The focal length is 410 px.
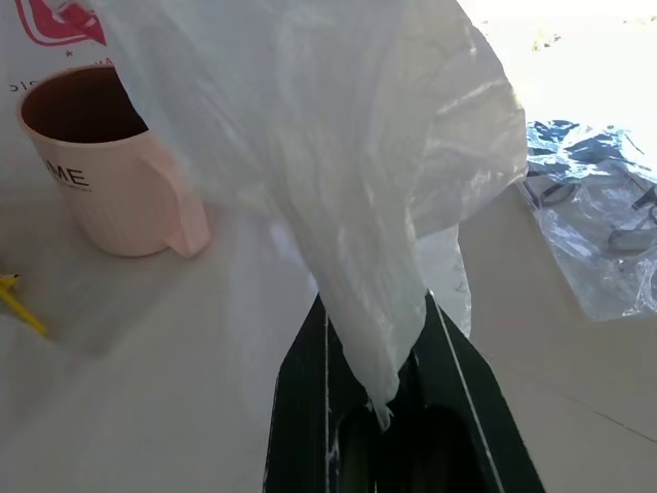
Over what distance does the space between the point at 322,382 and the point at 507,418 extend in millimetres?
27

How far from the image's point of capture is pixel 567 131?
0.38 meters

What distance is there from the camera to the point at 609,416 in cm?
22.7

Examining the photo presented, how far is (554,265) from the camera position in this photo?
0.984 feet

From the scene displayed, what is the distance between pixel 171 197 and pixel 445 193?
0.17 m

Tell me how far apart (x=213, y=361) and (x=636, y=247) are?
0.30 metres

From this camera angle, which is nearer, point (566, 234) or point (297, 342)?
point (297, 342)

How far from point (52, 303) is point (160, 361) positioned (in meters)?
0.08

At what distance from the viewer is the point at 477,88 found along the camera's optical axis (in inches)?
3.91

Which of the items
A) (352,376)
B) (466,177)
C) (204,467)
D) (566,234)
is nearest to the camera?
(352,376)

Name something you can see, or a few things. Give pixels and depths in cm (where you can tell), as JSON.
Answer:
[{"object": "bag", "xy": [339, 185]}, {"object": "pink mug", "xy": [112, 168], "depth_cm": 20.0}]

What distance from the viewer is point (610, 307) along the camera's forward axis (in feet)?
0.90

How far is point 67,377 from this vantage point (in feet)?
0.69

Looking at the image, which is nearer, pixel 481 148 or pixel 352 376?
pixel 352 376

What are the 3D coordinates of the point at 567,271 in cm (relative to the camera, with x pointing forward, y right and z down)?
(29.4, 17.8, 1.9)

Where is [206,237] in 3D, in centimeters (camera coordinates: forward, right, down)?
(26.9, -7.7, -0.5)

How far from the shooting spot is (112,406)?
20.5 centimetres

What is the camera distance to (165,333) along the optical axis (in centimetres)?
23.3
